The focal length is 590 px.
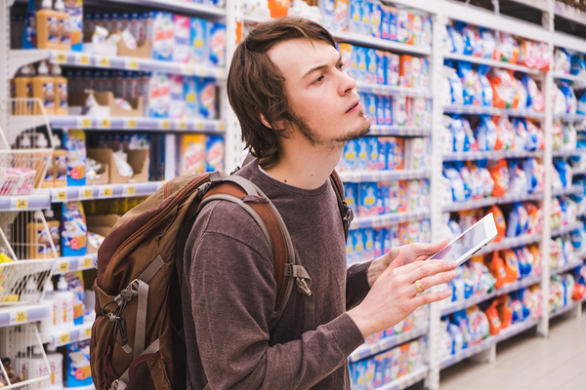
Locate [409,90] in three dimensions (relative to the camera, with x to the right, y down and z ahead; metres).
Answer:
(0.79, -0.71, 4.01)

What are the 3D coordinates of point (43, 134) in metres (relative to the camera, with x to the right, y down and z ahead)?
(-1.07, -0.26, 2.54)

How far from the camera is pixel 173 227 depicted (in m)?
1.30

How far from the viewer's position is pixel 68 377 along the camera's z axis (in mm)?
2688

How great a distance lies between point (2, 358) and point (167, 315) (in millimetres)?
1683

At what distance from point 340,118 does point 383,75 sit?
8.78ft

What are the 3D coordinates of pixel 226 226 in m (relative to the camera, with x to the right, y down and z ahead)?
(-0.14, 0.06, 1.21)

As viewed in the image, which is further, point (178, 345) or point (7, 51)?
point (7, 51)

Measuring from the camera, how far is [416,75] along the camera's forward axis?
13.6ft

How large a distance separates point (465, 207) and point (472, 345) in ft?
3.61

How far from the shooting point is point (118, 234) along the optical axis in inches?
52.4

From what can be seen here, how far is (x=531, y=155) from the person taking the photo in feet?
17.7

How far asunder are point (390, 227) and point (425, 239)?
368 mm

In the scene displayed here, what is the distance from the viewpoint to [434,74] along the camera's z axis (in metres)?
4.25

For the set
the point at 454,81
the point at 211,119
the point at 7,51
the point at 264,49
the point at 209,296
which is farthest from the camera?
the point at 454,81

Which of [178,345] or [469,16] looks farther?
[469,16]

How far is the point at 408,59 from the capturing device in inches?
160

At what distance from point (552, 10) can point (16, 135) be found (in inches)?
191

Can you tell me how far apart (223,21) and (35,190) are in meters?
1.32

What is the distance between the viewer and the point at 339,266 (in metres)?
1.48

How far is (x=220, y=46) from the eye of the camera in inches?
121

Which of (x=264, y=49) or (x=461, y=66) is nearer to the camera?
(x=264, y=49)

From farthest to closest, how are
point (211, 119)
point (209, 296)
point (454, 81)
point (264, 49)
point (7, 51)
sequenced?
1. point (454, 81)
2. point (211, 119)
3. point (7, 51)
4. point (264, 49)
5. point (209, 296)
